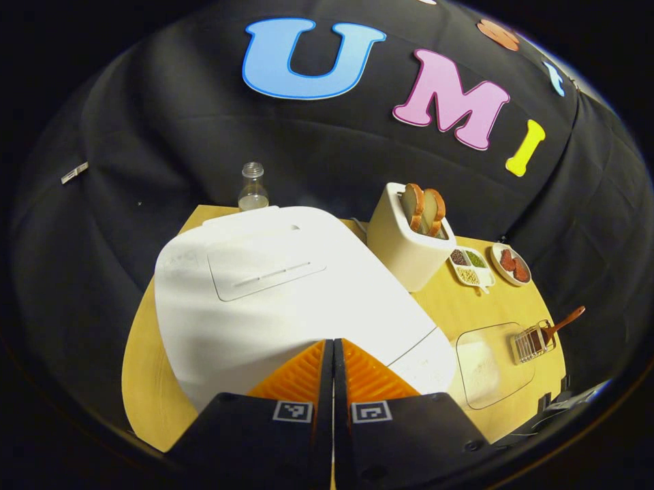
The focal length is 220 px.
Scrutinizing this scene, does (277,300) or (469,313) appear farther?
(469,313)

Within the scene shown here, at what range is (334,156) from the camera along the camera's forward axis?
52.3 centimetres

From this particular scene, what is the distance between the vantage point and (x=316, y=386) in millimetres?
85

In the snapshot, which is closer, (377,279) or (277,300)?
(277,300)

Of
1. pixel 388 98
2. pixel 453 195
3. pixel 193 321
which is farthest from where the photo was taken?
pixel 453 195

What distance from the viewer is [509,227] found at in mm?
823

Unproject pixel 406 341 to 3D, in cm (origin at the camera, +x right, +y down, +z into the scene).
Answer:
(6.5, 8.9, 15.4)

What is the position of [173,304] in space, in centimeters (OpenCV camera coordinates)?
(-13.6, 5.8, 15.0)

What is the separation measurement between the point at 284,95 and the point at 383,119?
24.9 cm

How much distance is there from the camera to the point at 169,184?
19.42 inches

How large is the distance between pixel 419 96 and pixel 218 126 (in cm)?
50.2

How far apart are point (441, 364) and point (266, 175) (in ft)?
1.90

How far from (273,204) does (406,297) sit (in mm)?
522

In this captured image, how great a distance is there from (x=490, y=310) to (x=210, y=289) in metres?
0.59

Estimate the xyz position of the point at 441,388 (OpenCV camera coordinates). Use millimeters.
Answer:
(90, 128, 118)

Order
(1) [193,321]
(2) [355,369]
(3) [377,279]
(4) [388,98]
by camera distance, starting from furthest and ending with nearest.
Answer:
(4) [388,98] > (3) [377,279] > (1) [193,321] > (2) [355,369]

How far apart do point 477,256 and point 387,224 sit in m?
0.41

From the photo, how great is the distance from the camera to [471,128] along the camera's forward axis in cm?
44.5

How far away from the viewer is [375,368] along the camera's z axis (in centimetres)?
10.2

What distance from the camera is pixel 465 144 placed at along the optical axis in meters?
0.49

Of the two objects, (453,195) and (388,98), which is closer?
(388,98)

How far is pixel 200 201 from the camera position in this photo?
0.56m

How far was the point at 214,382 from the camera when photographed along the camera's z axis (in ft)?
0.36
